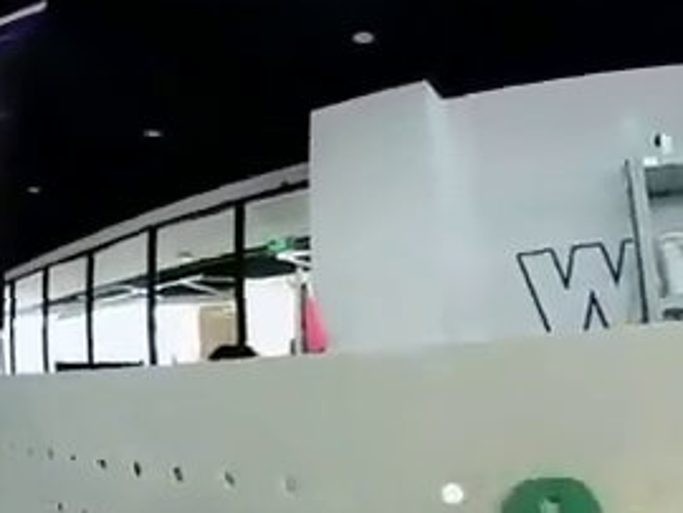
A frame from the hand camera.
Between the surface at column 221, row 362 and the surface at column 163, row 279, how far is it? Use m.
4.518 m
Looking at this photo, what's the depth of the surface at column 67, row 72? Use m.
2.711 m
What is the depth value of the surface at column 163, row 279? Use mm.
4426 mm
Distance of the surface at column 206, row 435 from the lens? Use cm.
16.9 cm
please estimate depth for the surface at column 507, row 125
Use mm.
2662 mm
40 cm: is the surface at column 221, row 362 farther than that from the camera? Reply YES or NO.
NO
